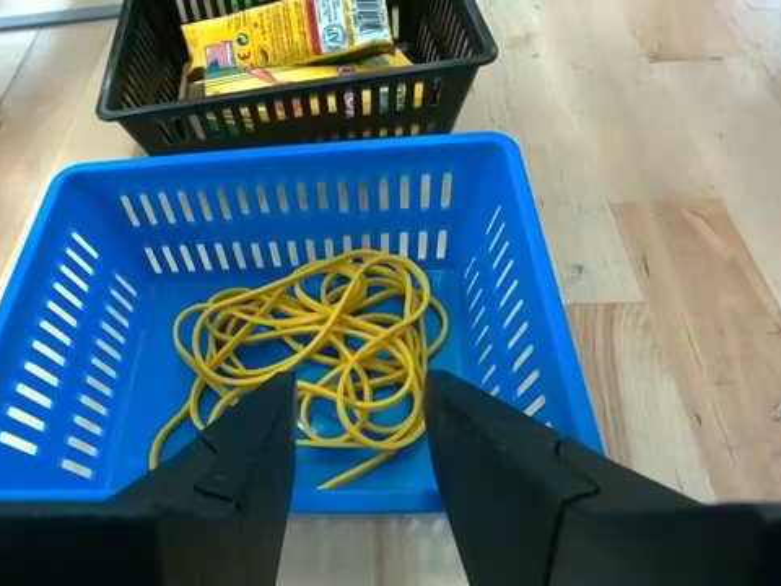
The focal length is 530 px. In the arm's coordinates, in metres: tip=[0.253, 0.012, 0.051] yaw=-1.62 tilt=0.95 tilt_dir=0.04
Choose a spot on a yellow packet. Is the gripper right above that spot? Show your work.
Yellow packet: at (290, 31)
Going straight down, the gripper lands at: (374, 475)
Offset right in the picture ≈ -0.024 m
Offset up in the picture ≈ 0.180 m
Picture right, in the arm's axes = (cos(yaw), sin(yaw)) = (cos(-1.62), sin(-1.62)) = (-0.049, -0.999)
Picture up, in the arm's axes = (-sin(yaw), cos(yaw)) = (0.999, -0.049)
Move = offset right × picture right + offset up × picture up = -0.024 × (-0.049, -0.999) + 0.180 × (0.999, -0.049) = (0.181, 0.015) m
New position = tip + move = (0.253, 0.012) + (0.181, 0.015) = (0.434, 0.027) m
Length of the move = √(0.181² + 0.015²) = 0.182 m
Lined up (within 0.02 m)? 0.182 ≥ 0.02, so no
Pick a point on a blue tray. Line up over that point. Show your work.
Blue tray: at (165, 228)
Going straight down, the gripper lands at: (374, 475)
Offset right in the picture ≈ -0.070 m
Offset up in the picture ≈ 0.085 m
Picture right, in the arm's axes = (cos(yaw), sin(yaw)) = (cos(-1.62), sin(-1.62)) = (-0.049, -0.999)
Picture up, in the arm's axes = (-sin(yaw), cos(yaw)) = (0.999, -0.049)
Move = offset right × picture right + offset up × picture up = -0.070 × (-0.049, -0.999) + 0.085 × (0.999, -0.049) = (0.088, 0.066) m
New position = tip + move = (0.253, 0.012) + (0.088, 0.066) = (0.341, 0.078) m
Length of the move = √(0.088² + 0.066²) = 0.110 m
Lined up before the move (within 0.02 m)? 0.110 ≥ 0.02, so no
